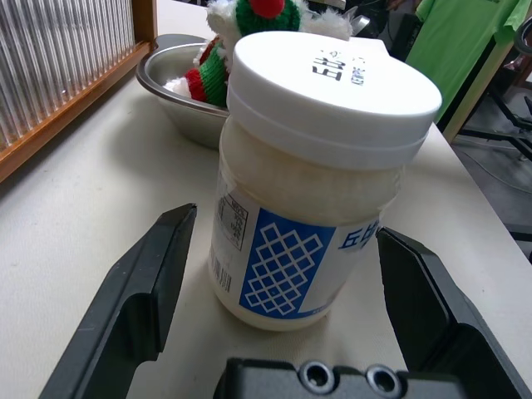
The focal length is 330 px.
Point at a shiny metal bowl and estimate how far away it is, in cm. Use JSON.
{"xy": [198, 120], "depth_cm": 20.2}
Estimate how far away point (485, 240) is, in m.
0.202
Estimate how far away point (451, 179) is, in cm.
25.5
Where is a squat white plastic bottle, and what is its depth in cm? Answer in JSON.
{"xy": [329, 120], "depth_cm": 7.0}
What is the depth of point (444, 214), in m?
0.218
